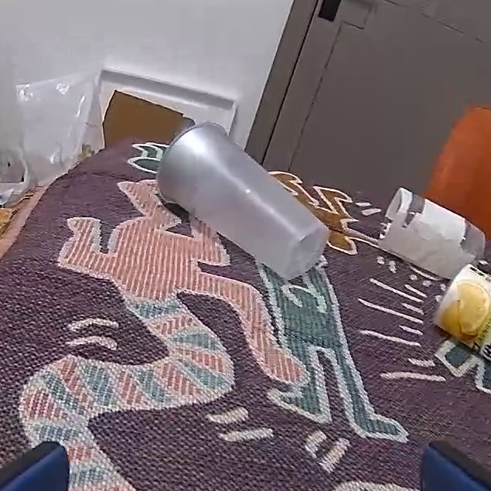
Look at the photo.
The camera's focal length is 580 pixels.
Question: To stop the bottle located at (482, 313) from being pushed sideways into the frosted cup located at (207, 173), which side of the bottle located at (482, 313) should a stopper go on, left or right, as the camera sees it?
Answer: Left.

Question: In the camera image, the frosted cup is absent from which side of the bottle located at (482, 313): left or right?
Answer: Right.

